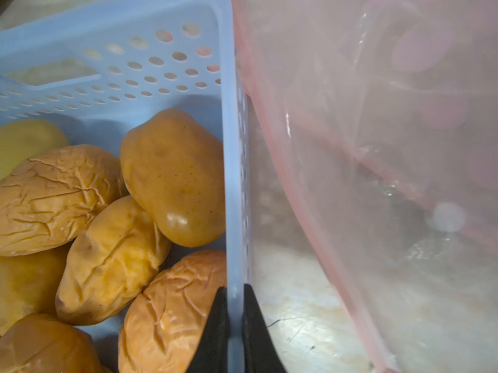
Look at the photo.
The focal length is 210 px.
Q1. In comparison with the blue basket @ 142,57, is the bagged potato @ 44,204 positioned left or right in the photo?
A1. left

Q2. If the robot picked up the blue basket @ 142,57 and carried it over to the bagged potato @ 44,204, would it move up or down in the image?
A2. down

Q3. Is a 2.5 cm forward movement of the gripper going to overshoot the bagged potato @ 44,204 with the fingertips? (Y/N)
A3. N

